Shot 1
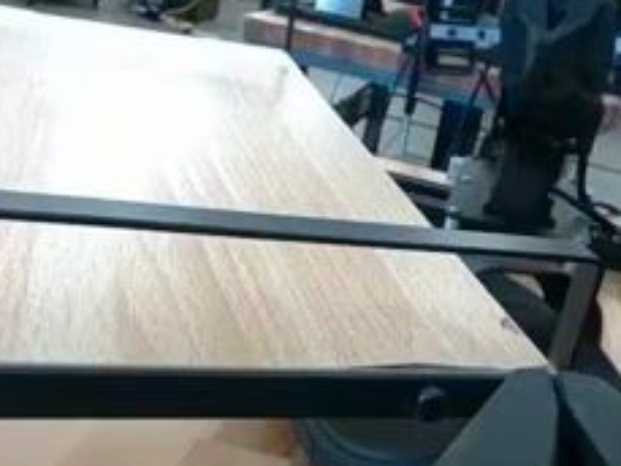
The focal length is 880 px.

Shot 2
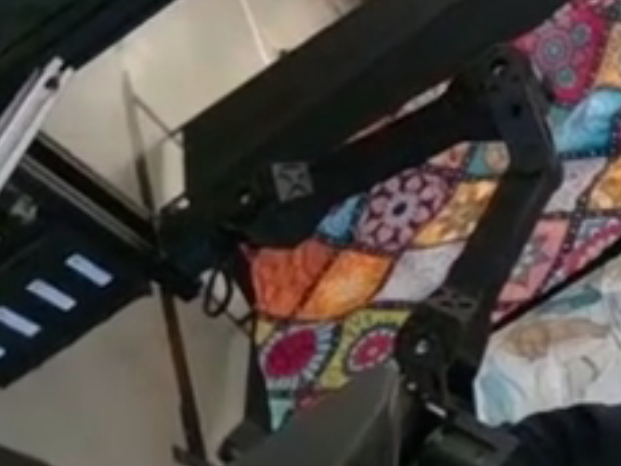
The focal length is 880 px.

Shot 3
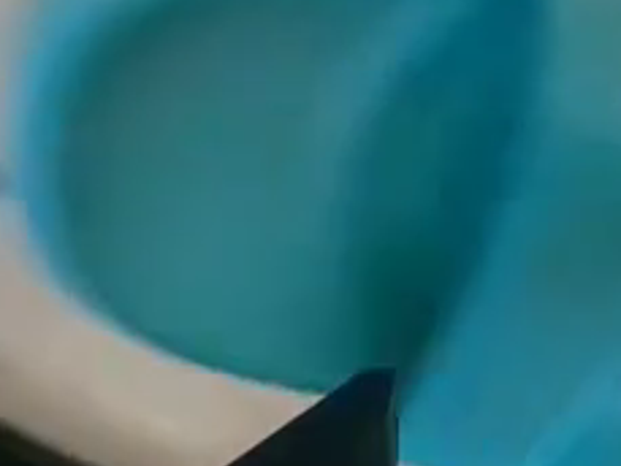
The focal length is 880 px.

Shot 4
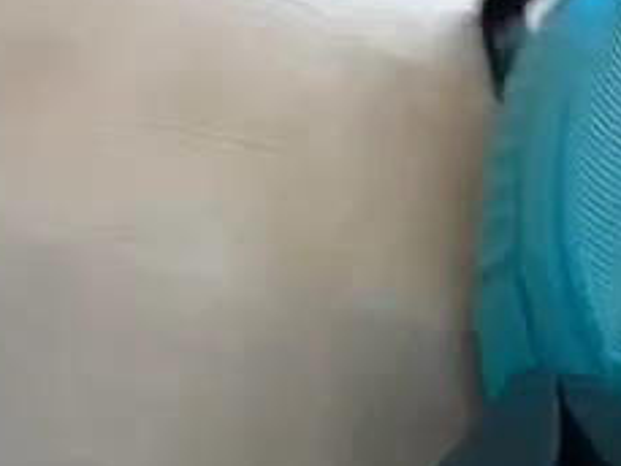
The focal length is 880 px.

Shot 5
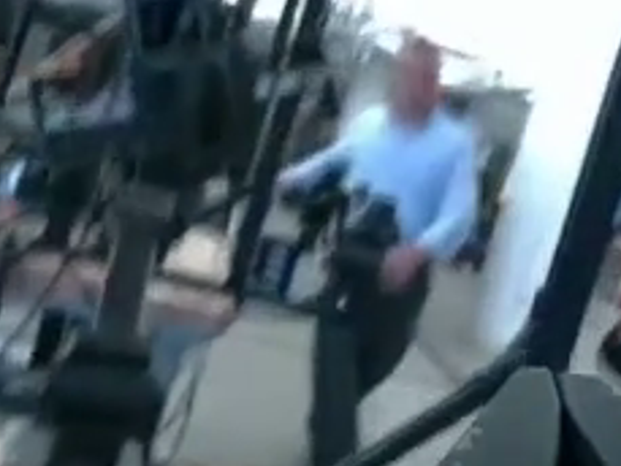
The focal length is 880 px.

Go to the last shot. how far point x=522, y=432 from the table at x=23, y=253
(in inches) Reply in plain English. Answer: Just about 69.5 inches.
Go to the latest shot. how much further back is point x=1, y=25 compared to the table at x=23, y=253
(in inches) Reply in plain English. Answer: It's 118.7 inches farther away.
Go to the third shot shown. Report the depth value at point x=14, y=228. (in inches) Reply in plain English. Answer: Approximately 6.6 inches.
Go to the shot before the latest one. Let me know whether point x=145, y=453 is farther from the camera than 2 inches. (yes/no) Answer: yes
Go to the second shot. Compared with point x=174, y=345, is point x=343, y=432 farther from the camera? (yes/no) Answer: no
